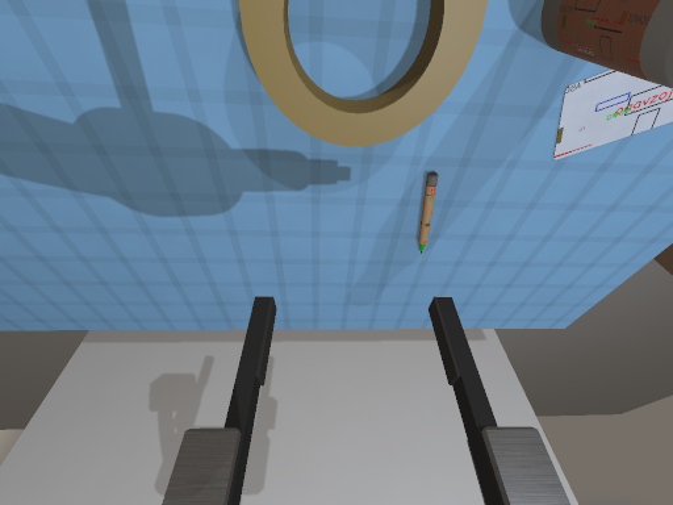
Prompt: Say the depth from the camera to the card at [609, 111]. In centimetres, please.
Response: 18.5 cm.

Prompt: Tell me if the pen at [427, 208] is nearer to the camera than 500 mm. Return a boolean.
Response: True

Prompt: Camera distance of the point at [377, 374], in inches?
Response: 19.8 in.

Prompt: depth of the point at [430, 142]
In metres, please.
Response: 0.197 m.

